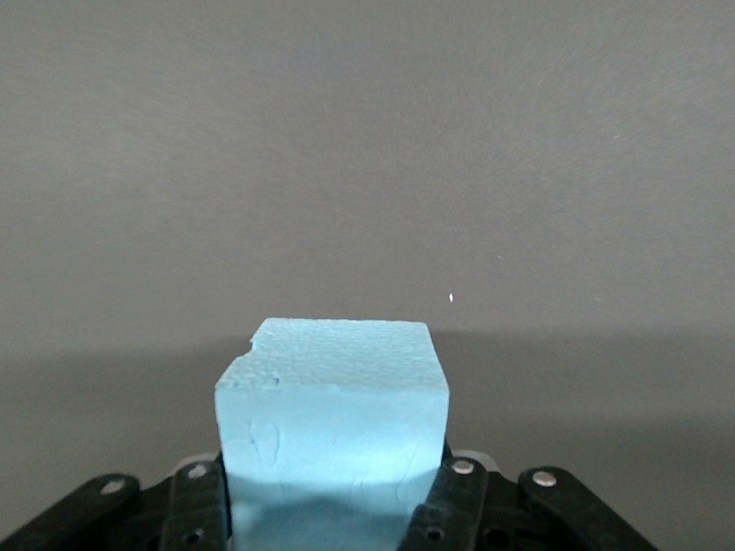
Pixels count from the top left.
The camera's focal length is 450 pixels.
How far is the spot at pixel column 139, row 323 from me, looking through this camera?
226mm
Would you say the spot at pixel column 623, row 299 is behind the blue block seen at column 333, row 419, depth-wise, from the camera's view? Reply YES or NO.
YES
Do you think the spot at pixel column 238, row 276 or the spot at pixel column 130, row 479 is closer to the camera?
The spot at pixel column 130, row 479
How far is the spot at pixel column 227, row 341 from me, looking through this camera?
223mm
